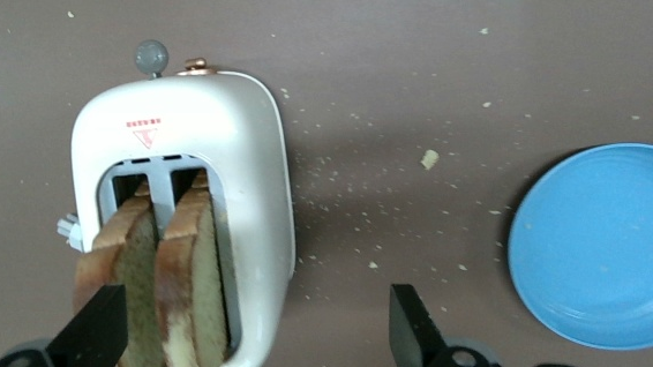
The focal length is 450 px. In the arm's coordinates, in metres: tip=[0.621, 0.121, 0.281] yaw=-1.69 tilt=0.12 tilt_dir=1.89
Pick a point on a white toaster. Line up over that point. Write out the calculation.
White toaster: at (159, 128)
Going straight down, the gripper lands at: (307, 147)
Error right in the image: about -0.086 m
Error up in the image: about 0.043 m
Image right, in the arm's axes = (cos(yaw), sin(yaw)) = (cos(-1.69), sin(-1.69)) = (-0.119, -0.993)
Image up, in the arm's axes = (-sin(yaw), cos(yaw)) = (0.993, -0.119)
Move = error right * image right + error up * image up = -0.086 * (-0.119, -0.993) + 0.043 * (0.993, -0.119) = (0.053, 0.080) m
Goal = tip + move = (0.621, 0.121) + (0.053, 0.080) = (0.674, 0.201) m
Length of the move = sqrt(0.053^2 + 0.080^2) = 0.096 m
Lined up to begin with (within 0.02 m)? 0.096 >= 0.02, so no
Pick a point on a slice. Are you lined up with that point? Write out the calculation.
Slice: at (189, 305)
Going straight down, the gripper lands at: (307, 147)
Error right in the image: about -0.047 m
Error up in the image: about -0.039 m
Image right, in the arm's axes = (cos(yaw), sin(yaw)) = (cos(-1.69), sin(-1.69)) = (-0.119, -0.993)
Image up, in the arm's axes = (-sin(yaw), cos(yaw)) = (0.993, -0.119)
Move = error right * image right + error up * image up = -0.047 * (-0.119, -0.993) + (-0.039) * (0.993, -0.119) = (-0.033, 0.051) m
Goal = tip + move = (0.621, 0.121) + (-0.033, 0.051) = (0.588, 0.172) m
Length of the move = sqrt((-0.033)^2 + 0.051^2) = 0.061 m
Lined up (within 0.02 m)? 0.061 >= 0.02, so no
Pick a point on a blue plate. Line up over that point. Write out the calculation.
Blue plate: at (582, 226)
Going straight down, the gripper lands at: (307, 147)
Error right in the image: about 0.265 m
Error up in the image: about -0.076 m
Image right, in the arm's axes = (cos(yaw), sin(yaw)) = (cos(-1.69), sin(-1.69)) = (-0.119, -0.993)
Image up, in the arm's axes = (-sin(yaw), cos(yaw)) = (0.993, -0.119)
Move = error right * image right + error up * image up = 0.265 * (-0.119, -0.993) + (-0.076) * (0.993, -0.119) = (-0.107, -0.254) m
Goal = tip + move = (0.621, 0.121) + (-0.107, -0.254) = (0.514, -0.133) m
Length of the move = sqrt((-0.107)^2 + (-0.254)^2) = 0.276 m
Lined up to begin with (within 0.02 m)? 0.276 >= 0.02, so no
